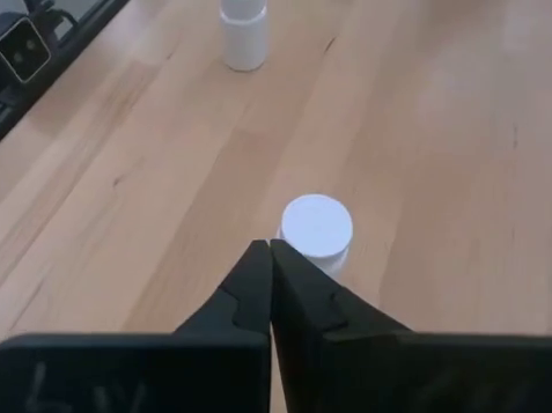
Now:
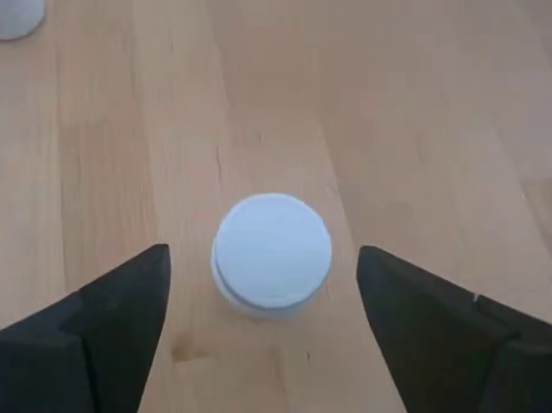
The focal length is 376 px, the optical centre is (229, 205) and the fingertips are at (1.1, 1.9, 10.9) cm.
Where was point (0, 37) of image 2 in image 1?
[231, 66]
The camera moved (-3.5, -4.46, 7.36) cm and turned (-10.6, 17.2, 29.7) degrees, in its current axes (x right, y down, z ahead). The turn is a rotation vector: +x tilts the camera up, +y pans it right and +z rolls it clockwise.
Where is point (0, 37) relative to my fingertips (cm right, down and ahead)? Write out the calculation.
In image 1: (231, 66)
Lens distortion: small
Corrected for the turn = (231, 66) rotated by (10.6, -17.2, -29.7) degrees = (11, 21)
Shift in y = 21 - 37 = -16 px
Pixels from centre = 21 - 205 = -184 px
Depth = (focal length * move down - pixels from centre * move ahead) / shift = (376 * (-4.46) - (-184) * 7.36) / (-16) = (-1676.96 - (-1354.24)) / (-16) = -322.72 / (-16) = 20.2 cm
Right of the camera: about -12.5 cm
Down from the camera: about -9.1 cm
Offset = (right, down, depth) - fingertips = (-12.5, -9.1, 20.2) - (1.1, 1.9, 10.9) = (-13.6, -11.0, 9.3) cm
Would the fingertips close on that exact spot? no
